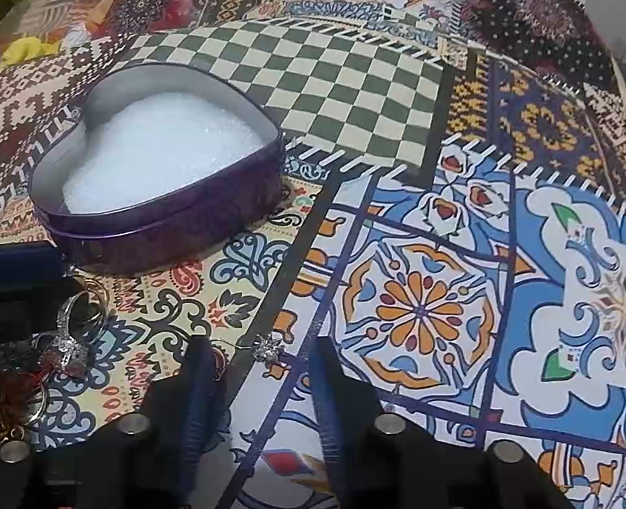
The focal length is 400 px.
What's farther from the viewpoint: the spot at (316,382) or the spot at (159,160)?
Answer:
spot at (159,160)
Depth estimate for the spot at (426,108), please. Answer in m. Leave out the unit.
Answer:
0.204
Roughly how far is the spot at (474,316) from the spot at (499,105) in the actual scene in m? Leave out the unit.
Answer:
0.145
